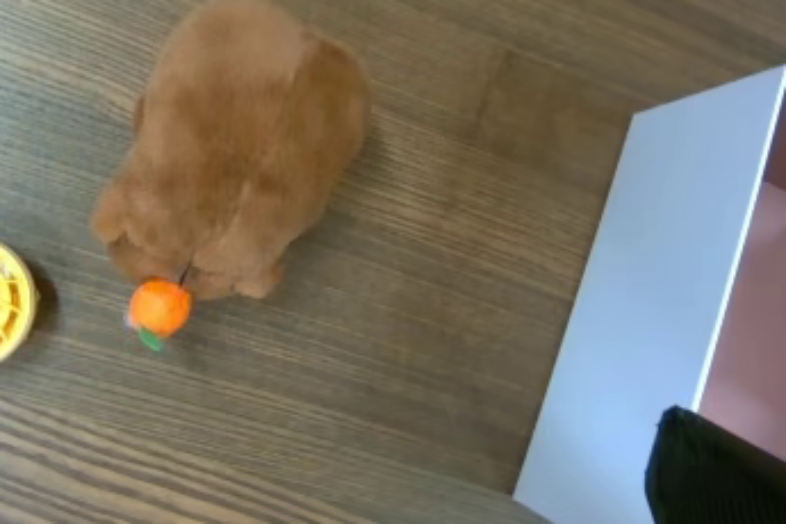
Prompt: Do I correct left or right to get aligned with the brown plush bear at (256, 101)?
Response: Left

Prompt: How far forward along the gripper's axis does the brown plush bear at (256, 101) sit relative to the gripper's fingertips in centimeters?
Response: 15.0 cm

